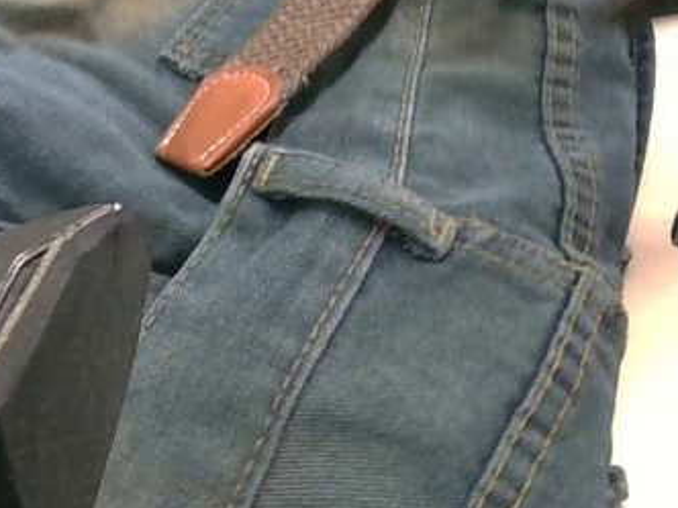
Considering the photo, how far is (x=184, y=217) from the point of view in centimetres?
21.3

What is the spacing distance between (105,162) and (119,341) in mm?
127

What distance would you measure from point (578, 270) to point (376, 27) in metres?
0.12

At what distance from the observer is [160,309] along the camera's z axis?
0.19 metres

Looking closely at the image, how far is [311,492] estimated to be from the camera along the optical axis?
0.17 metres

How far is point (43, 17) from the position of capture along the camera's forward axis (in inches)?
9.61

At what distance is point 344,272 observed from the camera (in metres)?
0.20

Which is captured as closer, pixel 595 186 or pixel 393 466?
pixel 393 466

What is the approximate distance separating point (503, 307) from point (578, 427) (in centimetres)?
3.3

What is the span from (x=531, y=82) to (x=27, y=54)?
15.8cm

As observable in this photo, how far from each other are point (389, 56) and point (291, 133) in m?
0.05

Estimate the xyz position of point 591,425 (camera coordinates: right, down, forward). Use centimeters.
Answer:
(5.9, 4.0, 19.1)

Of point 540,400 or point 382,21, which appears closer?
point 540,400

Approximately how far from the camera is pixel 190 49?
0.848ft

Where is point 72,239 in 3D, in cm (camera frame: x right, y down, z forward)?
(-2.6, -0.1, 8.1)

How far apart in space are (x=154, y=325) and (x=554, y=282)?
0.324ft

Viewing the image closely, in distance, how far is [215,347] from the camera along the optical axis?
18.6 cm

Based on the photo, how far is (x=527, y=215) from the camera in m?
0.23

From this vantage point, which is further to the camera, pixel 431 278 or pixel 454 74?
pixel 454 74

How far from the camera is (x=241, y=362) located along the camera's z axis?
18.4 centimetres

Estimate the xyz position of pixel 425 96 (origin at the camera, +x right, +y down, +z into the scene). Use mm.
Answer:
(28, -50, 256)
